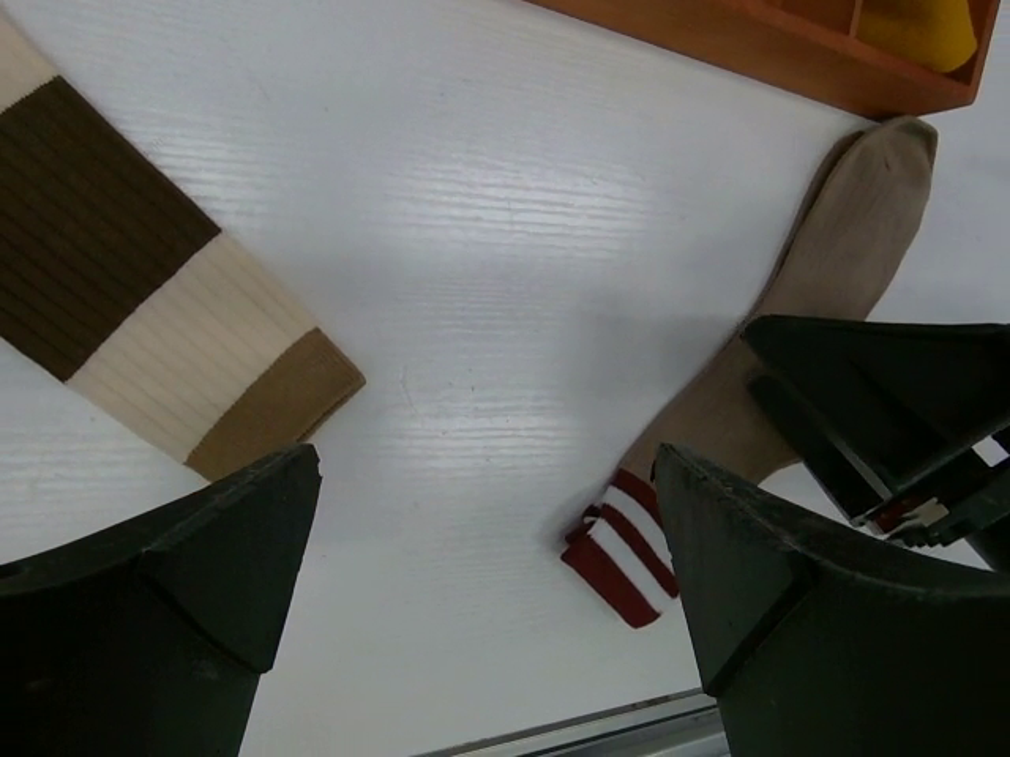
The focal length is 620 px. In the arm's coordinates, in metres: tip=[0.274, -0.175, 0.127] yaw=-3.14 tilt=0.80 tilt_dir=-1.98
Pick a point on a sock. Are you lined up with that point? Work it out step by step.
Sock: pixel (131, 298)
Spot straight below the gripper: (385, 379)
Error right in the image: about -0.090 m
Error up in the image: about 0.035 m
Image right, in the arm's axes = (cos(yaw), sin(yaw)) = (cos(-3.14), sin(-3.14)) = (-1.000, -0.002)
Image up, in the arm's axes = (-sin(yaw), cos(yaw)) = (0.002, -1.000)
Move = error right * image right + error up * image up = -0.090 * (-1.000, -0.002) + 0.035 * (0.002, -1.000) = (0.090, -0.035) m
Target = tip + move = (0.274, -0.175) + (0.090, -0.035) = (0.364, -0.210) m
Distance to move = sqrt(0.090^2 + (-0.035)^2) = 0.097 m
Lined up (within 0.02 m)? 0.097 >= 0.02, so no
